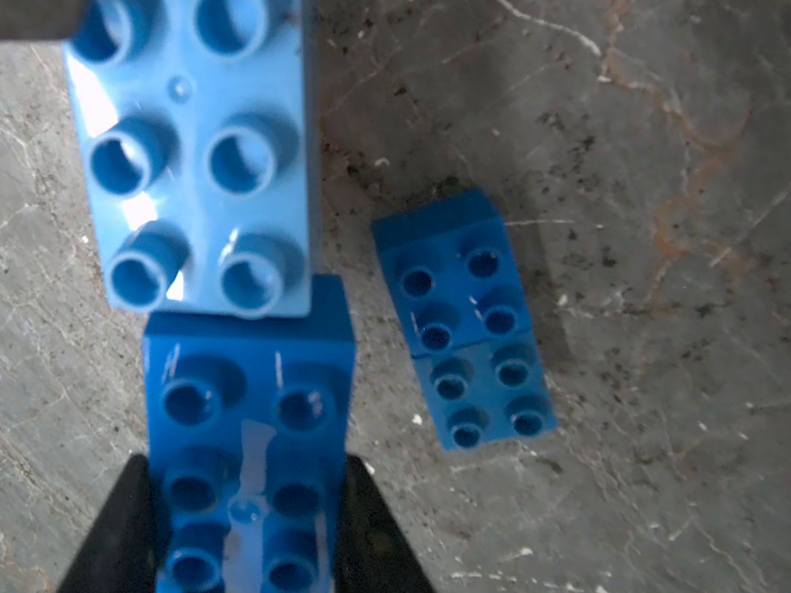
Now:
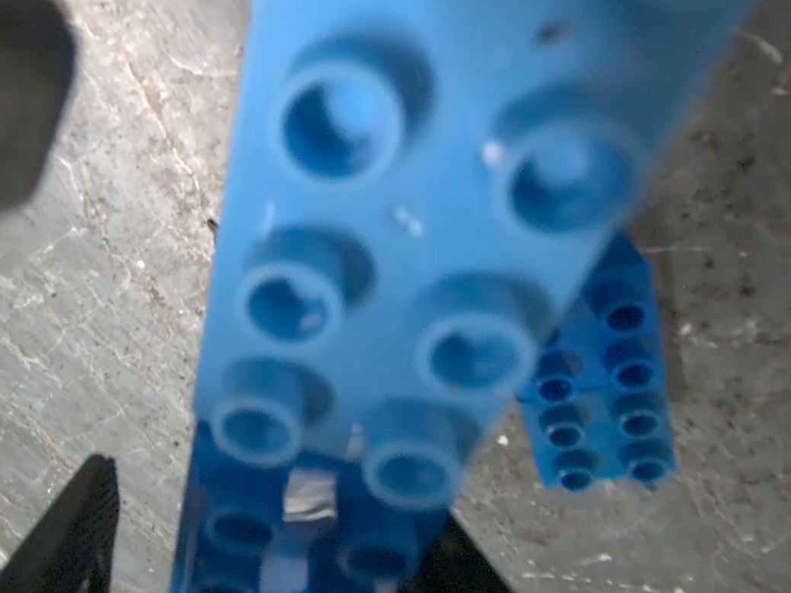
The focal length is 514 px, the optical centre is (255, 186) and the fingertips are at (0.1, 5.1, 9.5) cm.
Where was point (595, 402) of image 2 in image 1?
[477, 357]
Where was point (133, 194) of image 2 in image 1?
[79, 172]
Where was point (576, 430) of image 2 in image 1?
[460, 383]
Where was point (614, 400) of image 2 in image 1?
[493, 353]
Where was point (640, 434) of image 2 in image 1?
[516, 384]
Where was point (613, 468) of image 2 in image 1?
[500, 424]
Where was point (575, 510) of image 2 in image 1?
[491, 496]
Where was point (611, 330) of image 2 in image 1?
[473, 276]
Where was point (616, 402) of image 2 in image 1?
[495, 355]
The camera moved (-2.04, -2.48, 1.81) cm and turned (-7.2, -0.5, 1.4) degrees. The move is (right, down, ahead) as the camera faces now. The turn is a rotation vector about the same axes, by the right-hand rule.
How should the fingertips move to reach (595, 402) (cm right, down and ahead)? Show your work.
Same point in image 1: (477, 357)
Lens distortion: small
With the camera's turn undone = (477, 357) rotated by (7.2, 0.5, -1.4) degrees = (478, 283)
Shift in y = 283 − 402 = -119 px
Pixels from centre = 283 − 186 = 97 px
Depth = (focal length × move down − pixels from centre × move ahead) ÷ shift = (514 × (-2.48) − 97 × 1.81) ÷ (-119) = (-1274.72 − 175.57) ÷ (-119) = -1450.29 ÷ (-119) = 12.2 cm
Right of the camera ≈ 8.1 cm
Down from the camera ≈ 4.8 cm
Offset = (right, down, depth) − fingertips = (8.1, 4.8, 12.2) − (0.1, 5.1, 9.5) = (8.0, -0.3, 2.7) cm
Between the fingers? no
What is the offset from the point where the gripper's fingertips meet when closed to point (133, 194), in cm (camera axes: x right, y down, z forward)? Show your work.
Same point in image 1: (79, 172)
Lens distortion: small
With the camera's turn undone = (79, 172) rotated by (7.2, 0.5, -1.4) degrees = (81, 111)
Shift in y = 111 − 194 = -83 px
Pixels from centre = 111 − 186 = -75 px
Depth = (focal length × move down − pixels from centre × move ahead) ÷ shift = (514 × (-2.48) − (-75) × 1.81) ÷ (-83) = (-1274.72 − (-135.75)) ÷ (-83) = -1138.97 ÷ (-83) = 13.7 cm
Right of the camera = (x − centre x) × depth ÷ focal length = (133 − 255) × 13.7 ÷ 514 = -3.3 cm
Down from the camera = (y − centre y) × depth ÷ focal length = (194 − 186) × 13.7 ÷ 514 = 0.2 cm
Offset = (right, down, depth) − fingertips = (-3.3, 0.2, 13.7) − (0.1, 5.1, 9.5) = (-3.4, -4.9, 4.2) cm
Between the fingers? no
